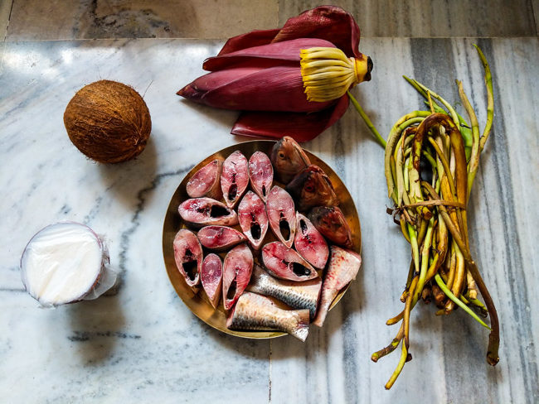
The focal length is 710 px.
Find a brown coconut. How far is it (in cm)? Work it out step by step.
Pixel: (108, 122)
Edge pixels: (69, 102), (147, 141)
Size in the image = sqrt((147 - 69)**2 + (141 - 102)**2) = 87 px
True size ~ 11.1 cm
Distance from the camera = focal length * true size / size in the image = 710 * 11.1 / 87 = 90.6 cm
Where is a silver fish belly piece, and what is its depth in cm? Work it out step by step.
Pixel: (267, 316)
Edge pixels: (233, 310), (308, 324)
Size in the image = sqrt((308 - 233)**2 + (324 - 310)**2) = 76 px
True size ~ 9.8 cm
Distance from the camera = focal length * true size / size in the image = 710 * 9.8 / 76 = 91.6 cm
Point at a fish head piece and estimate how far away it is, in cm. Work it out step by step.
Pixel: (313, 188)
Edge pixels: (293, 179), (337, 200)
Size in the image = sqrt((337 - 293)**2 + (200 - 179)**2) = 49 px
True size ~ 6.5 cm
Distance from the camera = focal length * true size / size in the image = 710 * 6.5 / 49 = 94.2 cm
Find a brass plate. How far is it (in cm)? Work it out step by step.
Pixel: (177, 224)
Edge pixels: (174, 287), (330, 168)
Size in the image = sqrt((330 - 174)**2 + (287 - 168)**2) = 196 px
True size ~ 26.2 cm
Distance from the camera = focal length * true size / size in the image = 710 * 26.2 / 196 = 94.9 cm
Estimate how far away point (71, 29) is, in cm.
104.4
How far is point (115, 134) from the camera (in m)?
0.90
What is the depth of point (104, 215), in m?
0.99
